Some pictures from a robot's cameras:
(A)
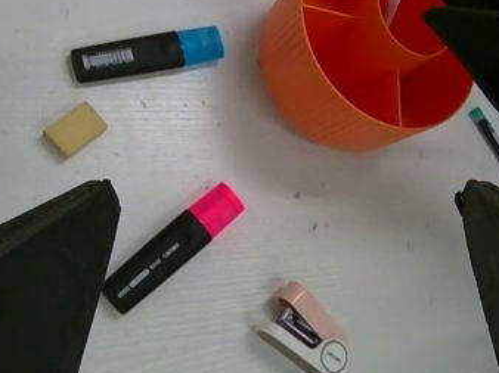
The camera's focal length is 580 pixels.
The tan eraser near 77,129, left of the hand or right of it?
For alignment with the tan eraser near 77,129, the direction of travel is left.
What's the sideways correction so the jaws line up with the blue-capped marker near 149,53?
Seen from the wrist camera, the blue-capped marker near 149,53 is offset from the fingertips by 4.1in left.
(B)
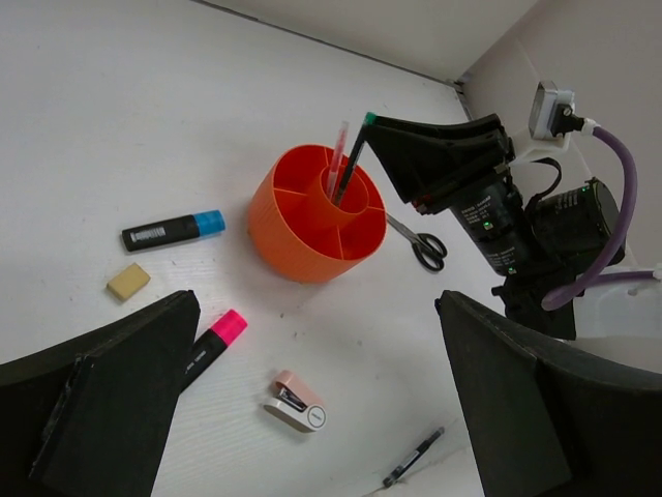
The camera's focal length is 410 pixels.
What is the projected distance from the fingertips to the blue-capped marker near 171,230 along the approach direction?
Along the tool axis, the blue-capped marker near 171,230 sits beyond the tool tip by 8.0in.
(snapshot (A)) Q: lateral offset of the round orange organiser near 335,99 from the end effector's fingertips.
Seen from the wrist camera, the round orange organiser near 335,99 is offset from the fingertips by 0.9in right.
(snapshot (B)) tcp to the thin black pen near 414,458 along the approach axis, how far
Depth-wise, along the approach, the thin black pen near 414,458 lies in front of the fingers by 1.2in.
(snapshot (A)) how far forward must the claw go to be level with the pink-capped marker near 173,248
The approach depth from the fingertips to the pink-capped marker near 173,248 is about 3.6in.
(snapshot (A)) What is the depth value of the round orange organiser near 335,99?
The camera is separated from the round orange organiser near 335,99 by 14.5in.
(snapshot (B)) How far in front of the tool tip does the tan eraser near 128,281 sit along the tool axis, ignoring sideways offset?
The forward distance from the fingertips along the gripper's axis to the tan eraser near 128,281 is 5.5in.
